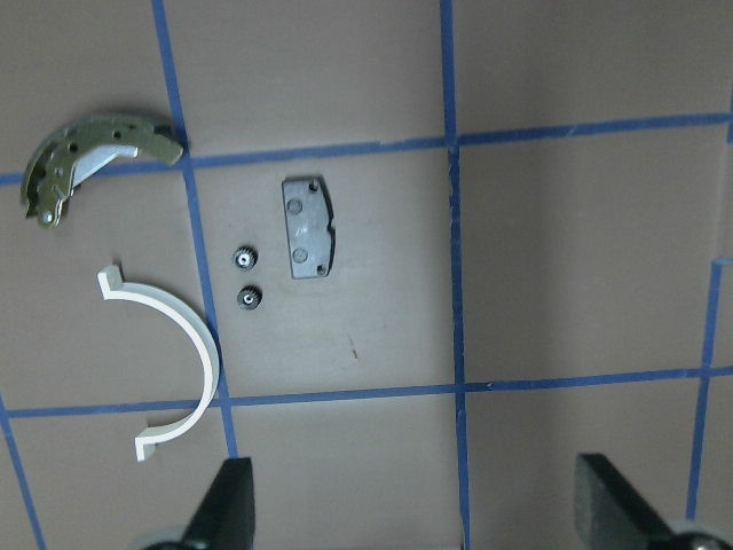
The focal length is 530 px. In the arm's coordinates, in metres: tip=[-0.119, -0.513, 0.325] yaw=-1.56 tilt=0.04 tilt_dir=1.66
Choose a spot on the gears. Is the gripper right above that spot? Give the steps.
Gears: pixel (244, 258)
Where the gripper would land: (400, 297)
Gap right in the picture ≈ -0.140 m
Gap up in the picture ≈ 0.040 m
Picture right, in the arm's axes = (cos(yaw), sin(yaw)) = (cos(-1.56), sin(-1.56)) = (0.011, -1.000)
Picture up, in the arm's axes = (-sin(yaw), cos(yaw)) = (1.000, 0.011)
Move = gap right · picture right + gap up · picture up = -0.140 · (0.011, -1.000) + 0.040 · (1.000, 0.011) = (0.038, 0.140) m
Target = tip + move = (-0.119, -0.513) + (0.038, 0.140) = (-0.081, -0.373) m
Distance to move = √(0.038² + 0.140²) = 0.145 m
Lined up (within 0.02 m)? 0.145 ≥ 0.02, so no
